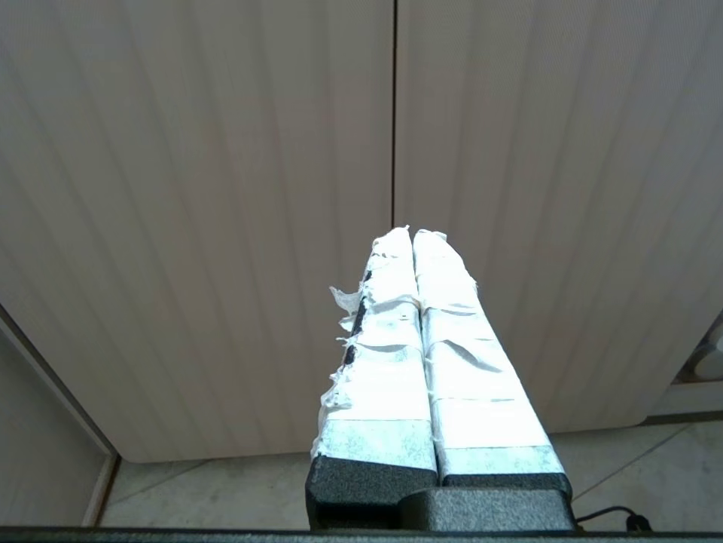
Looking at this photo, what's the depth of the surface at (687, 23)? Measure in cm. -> around 36.6 cm
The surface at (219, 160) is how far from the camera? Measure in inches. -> around 16.6 in
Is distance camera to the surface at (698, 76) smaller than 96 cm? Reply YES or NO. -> YES
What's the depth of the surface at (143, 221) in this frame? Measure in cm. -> around 46.3 cm
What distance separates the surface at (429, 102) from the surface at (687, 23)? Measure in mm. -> around 199 mm
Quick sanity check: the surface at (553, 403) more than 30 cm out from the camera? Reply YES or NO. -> YES
